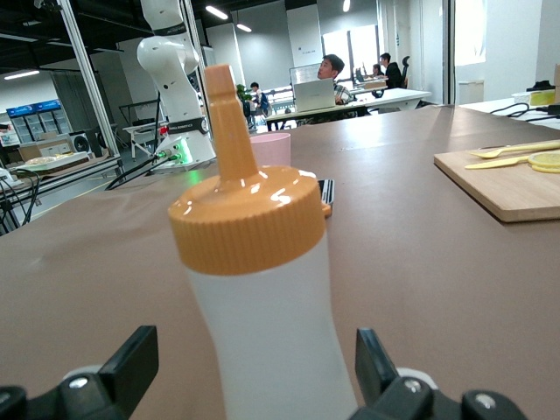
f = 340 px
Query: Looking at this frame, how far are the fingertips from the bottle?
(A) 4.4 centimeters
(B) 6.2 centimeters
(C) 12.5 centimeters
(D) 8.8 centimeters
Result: D
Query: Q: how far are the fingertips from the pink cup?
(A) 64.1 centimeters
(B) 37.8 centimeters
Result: B
